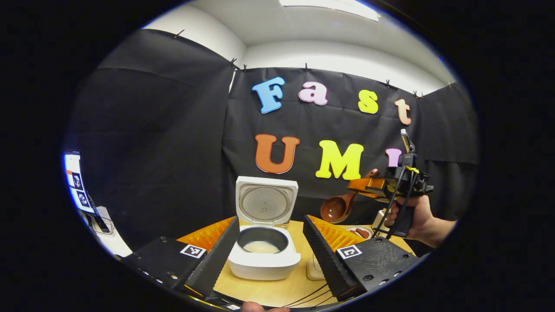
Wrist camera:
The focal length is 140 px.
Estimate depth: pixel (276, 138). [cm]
Approx. 94.4 centimetres

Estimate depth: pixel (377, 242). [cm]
Approx. 6.1 centimetres

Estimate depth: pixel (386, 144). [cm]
Approx. 78.2 centimetres

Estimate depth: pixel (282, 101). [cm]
Approx. 93.6 centimetres

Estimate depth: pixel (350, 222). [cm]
Approx. 81.4 centimetres

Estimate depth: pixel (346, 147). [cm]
Approx. 86.0 centimetres

